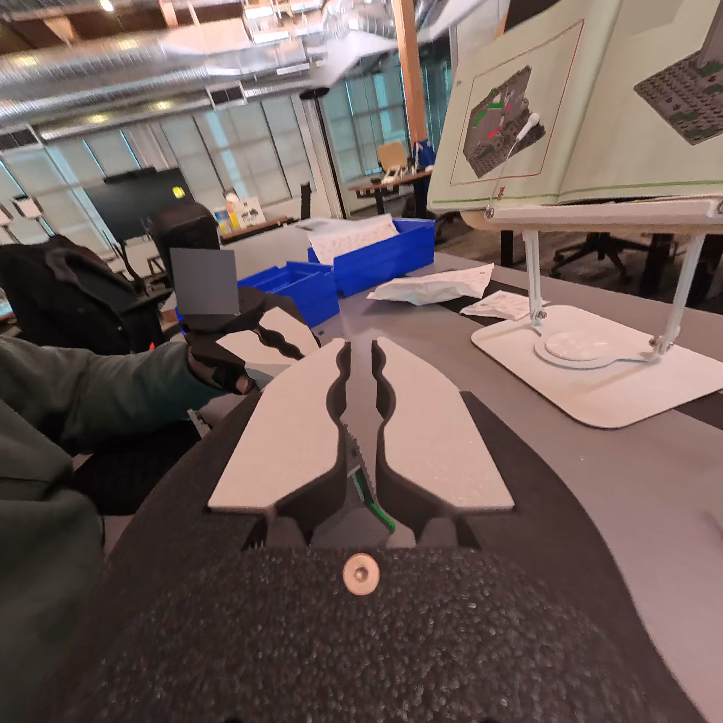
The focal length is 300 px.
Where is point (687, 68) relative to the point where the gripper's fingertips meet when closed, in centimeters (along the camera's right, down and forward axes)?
(23.0, -19.9, 7.0)

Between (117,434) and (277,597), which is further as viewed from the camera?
(117,434)

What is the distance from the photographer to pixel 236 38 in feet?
14.332

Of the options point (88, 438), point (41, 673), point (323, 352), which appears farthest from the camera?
point (88, 438)

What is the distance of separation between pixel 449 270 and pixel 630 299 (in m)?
0.359

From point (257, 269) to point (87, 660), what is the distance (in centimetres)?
114.7

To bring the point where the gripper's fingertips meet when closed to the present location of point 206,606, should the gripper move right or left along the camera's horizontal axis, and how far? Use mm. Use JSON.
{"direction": "left", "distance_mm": 24}

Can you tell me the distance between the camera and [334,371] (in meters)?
0.105

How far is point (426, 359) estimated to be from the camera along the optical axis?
439mm

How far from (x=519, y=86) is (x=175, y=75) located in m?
6.408

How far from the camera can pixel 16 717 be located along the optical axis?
0.575ft

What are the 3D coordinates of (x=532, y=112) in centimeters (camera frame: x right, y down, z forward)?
(17.7, -25.8, 31.3)

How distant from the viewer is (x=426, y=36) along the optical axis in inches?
188.21

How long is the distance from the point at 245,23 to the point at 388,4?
6.643ft

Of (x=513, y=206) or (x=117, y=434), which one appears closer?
(x=513, y=206)

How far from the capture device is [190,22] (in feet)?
14.083

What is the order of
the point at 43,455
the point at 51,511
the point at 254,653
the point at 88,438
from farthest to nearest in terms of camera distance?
the point at 88,438
the point at 43,455
the point at 51,511
the point at 254,653

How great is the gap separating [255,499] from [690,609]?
25.8cm

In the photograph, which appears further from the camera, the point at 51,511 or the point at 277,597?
the point at 51,511

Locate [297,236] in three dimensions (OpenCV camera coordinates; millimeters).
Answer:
(-309, -600, 1458)

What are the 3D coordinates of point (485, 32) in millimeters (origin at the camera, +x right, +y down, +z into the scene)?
(1693, -4487, 4138)

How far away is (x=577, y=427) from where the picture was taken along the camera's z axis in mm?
285

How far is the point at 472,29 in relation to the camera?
14.092 feet

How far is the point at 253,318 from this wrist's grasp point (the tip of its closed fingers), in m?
0.164

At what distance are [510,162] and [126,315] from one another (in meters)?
1.293

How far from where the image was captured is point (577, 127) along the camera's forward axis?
279mm

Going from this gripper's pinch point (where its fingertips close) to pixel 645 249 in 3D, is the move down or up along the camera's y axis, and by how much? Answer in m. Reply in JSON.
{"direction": "up", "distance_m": 0.711}
